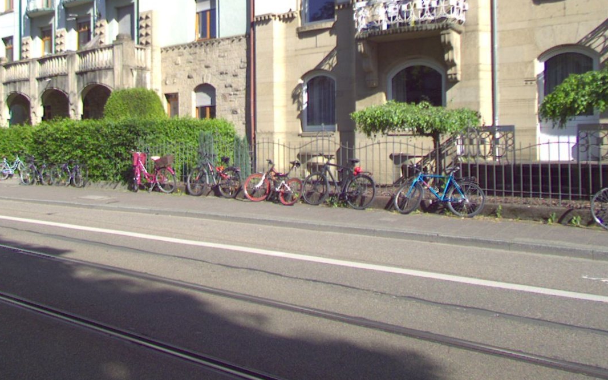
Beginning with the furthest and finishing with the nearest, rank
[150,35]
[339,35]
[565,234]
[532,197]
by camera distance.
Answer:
[150,35] → [339,35] → [532,197] → [565,234]

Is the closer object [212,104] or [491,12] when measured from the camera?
[491,12]

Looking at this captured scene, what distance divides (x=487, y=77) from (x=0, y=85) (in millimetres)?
22524

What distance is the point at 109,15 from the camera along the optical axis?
24.0 m

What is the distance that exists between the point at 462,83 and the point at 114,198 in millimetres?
10082

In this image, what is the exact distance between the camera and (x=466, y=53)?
1643 centimetres

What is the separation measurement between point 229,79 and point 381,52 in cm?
627

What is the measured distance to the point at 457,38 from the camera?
16.3 m

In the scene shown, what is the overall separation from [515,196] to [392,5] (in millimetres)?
7536

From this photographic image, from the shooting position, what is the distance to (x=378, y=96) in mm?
17869

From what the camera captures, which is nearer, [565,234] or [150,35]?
[565,234]

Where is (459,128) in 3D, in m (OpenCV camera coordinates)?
(3.49, -1.38, 13.49)

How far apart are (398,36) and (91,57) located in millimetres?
12963

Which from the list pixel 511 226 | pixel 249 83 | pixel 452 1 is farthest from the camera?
pixel 249 83

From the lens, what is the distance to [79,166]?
670 inches

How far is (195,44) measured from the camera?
21.9 metres

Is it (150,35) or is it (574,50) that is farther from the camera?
(150,35)

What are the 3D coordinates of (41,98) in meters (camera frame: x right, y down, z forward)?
(-12.12, -4.02, 24.73)

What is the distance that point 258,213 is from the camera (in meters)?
11.5

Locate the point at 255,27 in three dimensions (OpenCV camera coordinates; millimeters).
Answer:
(-1749, -5731, 20219)

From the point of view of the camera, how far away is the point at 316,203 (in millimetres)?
12485

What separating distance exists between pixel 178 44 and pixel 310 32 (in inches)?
243

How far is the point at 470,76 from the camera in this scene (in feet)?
54.0
